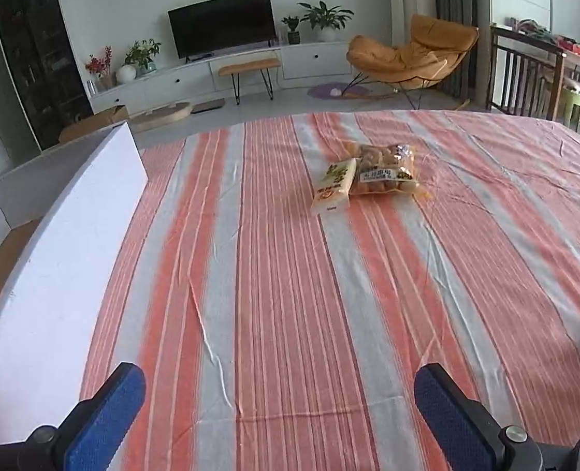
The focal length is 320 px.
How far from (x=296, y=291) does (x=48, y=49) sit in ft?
11.335

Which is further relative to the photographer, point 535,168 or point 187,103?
point 187,103

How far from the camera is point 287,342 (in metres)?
0.223

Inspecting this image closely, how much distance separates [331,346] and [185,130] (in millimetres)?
2259

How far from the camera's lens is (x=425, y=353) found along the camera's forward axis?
20.1 centimetres

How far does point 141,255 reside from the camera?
1.040 ft

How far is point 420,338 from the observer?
211 mm

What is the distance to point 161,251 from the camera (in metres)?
0.318

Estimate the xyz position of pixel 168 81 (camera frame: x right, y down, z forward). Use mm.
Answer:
(-1036, -1383, 2437)

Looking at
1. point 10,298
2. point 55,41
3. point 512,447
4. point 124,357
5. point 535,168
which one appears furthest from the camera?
point 55,41

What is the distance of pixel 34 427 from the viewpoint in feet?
0.430

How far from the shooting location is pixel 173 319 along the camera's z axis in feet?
0.815

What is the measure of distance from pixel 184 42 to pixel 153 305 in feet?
9.512

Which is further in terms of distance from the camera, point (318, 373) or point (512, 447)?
point (318, 373)

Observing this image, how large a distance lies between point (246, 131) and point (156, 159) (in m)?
0.163

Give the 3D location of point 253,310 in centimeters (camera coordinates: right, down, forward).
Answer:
(-2.9, 6.0, 24.8)

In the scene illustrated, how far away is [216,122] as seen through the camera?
218.2 centimetres

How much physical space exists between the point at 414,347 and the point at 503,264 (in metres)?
0.135

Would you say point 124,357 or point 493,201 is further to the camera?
point 493,201

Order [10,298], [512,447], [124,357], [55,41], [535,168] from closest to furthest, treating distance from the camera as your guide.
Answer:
[512,447]
[10,298]
[124,357]
[535,168]
[55,41]

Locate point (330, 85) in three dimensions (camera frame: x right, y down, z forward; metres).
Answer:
(0.352, -1.310, 2.545)

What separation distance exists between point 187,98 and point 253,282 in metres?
2.738

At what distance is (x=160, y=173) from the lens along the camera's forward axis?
18.24 inches
